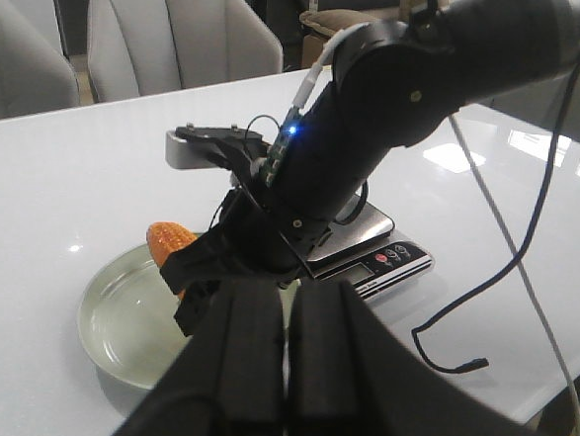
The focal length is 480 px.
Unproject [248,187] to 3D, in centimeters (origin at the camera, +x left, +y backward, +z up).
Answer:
(2.7, -31.6, 2.0)

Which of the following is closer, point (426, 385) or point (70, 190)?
point (426, 385)

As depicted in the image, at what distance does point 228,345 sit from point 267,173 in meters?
0.230

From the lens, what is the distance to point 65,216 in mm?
581

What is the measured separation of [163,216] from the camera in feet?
1.941

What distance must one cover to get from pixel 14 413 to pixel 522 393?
1.308 ft

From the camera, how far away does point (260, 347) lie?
0.084 metres

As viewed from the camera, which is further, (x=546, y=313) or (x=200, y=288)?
(x=546, y=313)

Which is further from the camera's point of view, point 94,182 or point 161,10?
point 161,10

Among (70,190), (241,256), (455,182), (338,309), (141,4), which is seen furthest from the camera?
(141,4)

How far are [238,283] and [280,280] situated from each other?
0.240 m

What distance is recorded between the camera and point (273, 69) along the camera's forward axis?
47.91 inches

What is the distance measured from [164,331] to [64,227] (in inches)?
8.62

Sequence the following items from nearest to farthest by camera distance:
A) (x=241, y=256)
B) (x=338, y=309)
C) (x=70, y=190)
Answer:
1. (x=338, y=309)
2. (x=241, y=256)
3. (x=70, y=190)

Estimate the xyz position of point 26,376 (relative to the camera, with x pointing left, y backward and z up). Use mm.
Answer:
(209, -393, -125)

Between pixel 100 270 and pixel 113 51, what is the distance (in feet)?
2.513

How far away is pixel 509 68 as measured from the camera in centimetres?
24.7

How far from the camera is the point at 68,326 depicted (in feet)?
1.432

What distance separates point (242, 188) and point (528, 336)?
1.051ft

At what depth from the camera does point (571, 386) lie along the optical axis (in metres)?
0.420

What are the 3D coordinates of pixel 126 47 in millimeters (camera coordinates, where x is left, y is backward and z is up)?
(376, -1111, 392)

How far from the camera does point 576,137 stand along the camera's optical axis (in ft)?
3.400

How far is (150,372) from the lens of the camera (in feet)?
1.284
